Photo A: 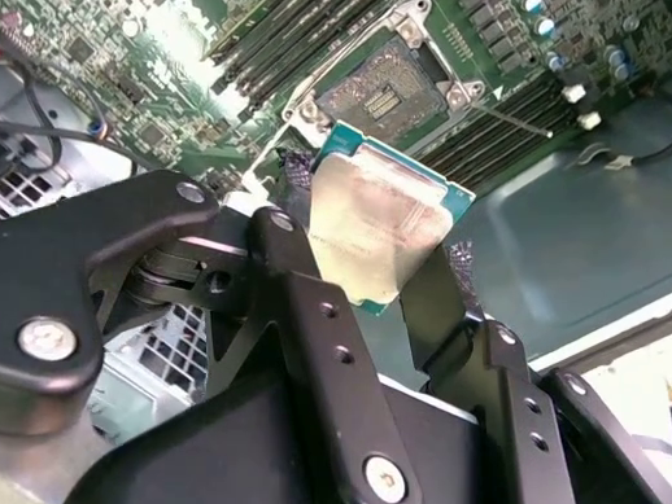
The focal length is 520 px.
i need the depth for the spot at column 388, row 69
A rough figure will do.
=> 0.29 m
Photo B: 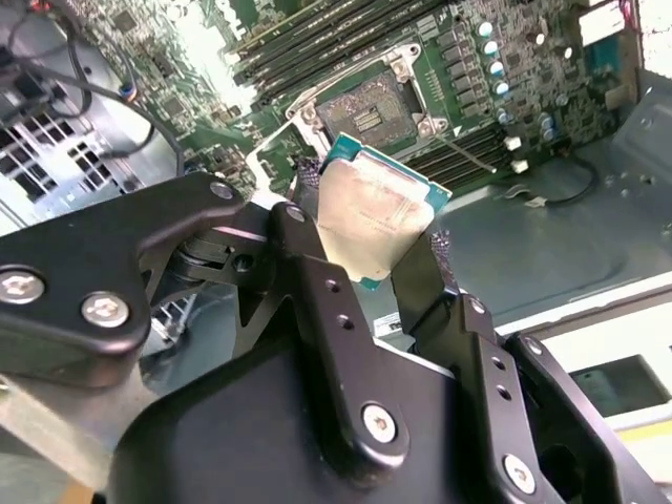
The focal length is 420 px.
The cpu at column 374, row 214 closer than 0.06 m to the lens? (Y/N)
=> N
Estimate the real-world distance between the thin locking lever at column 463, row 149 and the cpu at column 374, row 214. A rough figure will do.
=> 0.20 m
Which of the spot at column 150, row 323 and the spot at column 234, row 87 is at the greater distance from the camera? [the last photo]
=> the spot at column 234, row 87
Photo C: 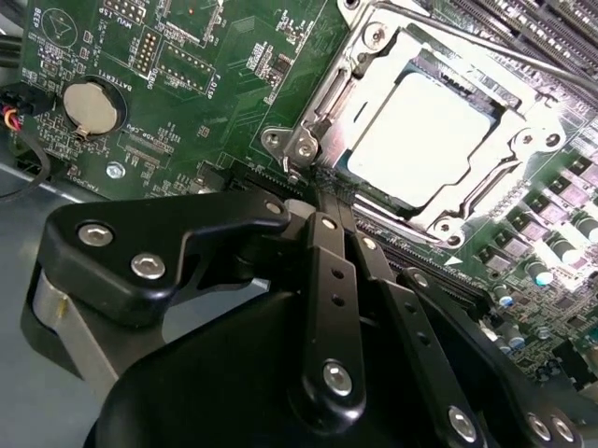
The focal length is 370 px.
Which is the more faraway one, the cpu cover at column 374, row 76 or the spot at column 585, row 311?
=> the spot at column 585, row 311
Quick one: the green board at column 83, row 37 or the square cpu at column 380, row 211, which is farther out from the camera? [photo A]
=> the green board
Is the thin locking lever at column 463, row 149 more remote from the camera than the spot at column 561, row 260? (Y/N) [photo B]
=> Y
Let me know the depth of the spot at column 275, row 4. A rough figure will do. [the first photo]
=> 0.27 m
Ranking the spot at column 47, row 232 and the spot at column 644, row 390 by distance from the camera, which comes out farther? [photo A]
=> the spot at column 644, row 390
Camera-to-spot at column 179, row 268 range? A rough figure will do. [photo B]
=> 0.10 m
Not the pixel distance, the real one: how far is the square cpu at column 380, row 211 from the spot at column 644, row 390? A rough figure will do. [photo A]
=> 0.36 m
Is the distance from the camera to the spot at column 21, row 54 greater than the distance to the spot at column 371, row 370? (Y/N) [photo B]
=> Y
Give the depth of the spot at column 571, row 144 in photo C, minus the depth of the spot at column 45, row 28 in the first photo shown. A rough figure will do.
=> -0.14 m
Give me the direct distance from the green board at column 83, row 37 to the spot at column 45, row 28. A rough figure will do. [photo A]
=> 0.02 m
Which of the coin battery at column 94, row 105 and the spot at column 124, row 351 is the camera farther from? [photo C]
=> the coin battery at column 94, row 105
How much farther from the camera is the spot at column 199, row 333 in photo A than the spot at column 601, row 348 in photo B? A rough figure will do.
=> 0.16 m
